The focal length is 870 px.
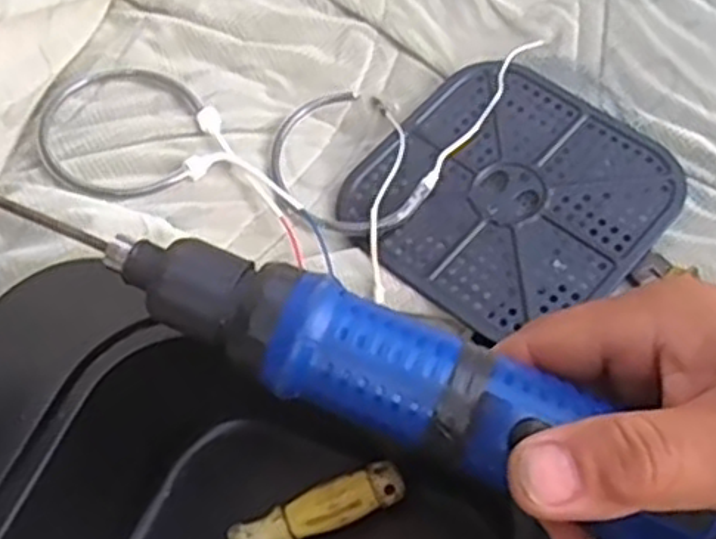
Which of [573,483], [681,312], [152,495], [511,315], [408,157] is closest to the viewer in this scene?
[573,483]

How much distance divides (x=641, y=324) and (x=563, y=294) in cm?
36.1

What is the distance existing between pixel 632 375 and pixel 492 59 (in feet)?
1.665

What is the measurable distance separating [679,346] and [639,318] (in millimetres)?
15

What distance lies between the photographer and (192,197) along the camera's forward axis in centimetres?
64.9

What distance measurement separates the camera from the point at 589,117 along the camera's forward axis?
0.705 metres

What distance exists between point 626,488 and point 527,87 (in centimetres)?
53.6

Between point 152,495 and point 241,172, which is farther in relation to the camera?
point 241,172

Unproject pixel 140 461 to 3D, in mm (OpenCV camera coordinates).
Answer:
(-134, 119, 540)

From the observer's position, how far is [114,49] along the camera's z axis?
709 mm

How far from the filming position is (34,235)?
2.036 ft

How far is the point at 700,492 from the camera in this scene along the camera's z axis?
238mm

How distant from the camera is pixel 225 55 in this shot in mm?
727

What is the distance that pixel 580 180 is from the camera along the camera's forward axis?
2.229 ft

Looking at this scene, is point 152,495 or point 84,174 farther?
point 84,174

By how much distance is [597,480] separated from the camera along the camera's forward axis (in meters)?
0.241

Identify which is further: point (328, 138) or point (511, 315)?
point (328, 138)

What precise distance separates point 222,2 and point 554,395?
22.41 inches

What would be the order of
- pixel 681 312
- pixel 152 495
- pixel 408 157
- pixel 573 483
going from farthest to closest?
pixel 408 157
pixel 152 495
pixel 681 312
pixel 573 483

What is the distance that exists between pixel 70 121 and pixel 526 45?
380mm

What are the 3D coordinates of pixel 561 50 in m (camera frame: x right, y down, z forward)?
(0.173, -0.186, 0.743)

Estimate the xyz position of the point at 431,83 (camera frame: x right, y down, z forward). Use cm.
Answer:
(6.4, -16.1, 75.4)

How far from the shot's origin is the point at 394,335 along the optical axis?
0.941 feet
